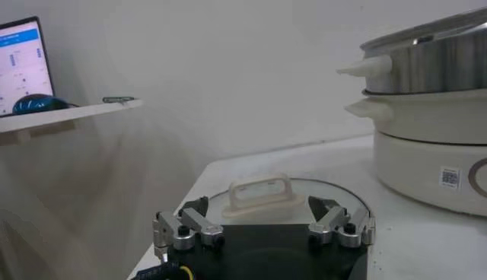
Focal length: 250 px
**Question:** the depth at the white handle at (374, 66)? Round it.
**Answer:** about 31 centimeters

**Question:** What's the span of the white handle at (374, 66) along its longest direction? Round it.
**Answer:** about 8 centimeters

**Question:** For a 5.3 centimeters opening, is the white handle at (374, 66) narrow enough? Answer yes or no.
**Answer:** yes

